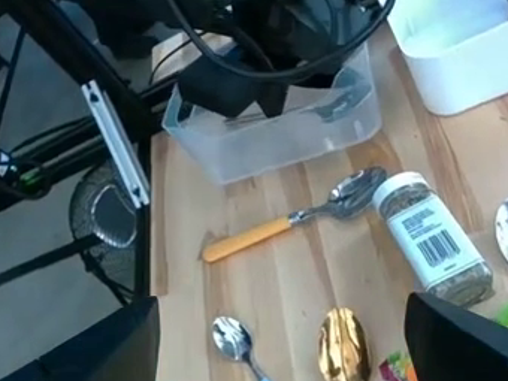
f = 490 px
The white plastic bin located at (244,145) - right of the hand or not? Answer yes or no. No
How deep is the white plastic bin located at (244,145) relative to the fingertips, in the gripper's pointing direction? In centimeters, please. 37.4cm
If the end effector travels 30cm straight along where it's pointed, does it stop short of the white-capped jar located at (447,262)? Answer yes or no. No
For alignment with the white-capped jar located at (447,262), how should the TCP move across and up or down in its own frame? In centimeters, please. 12.6cm to the right, 7.6cm down
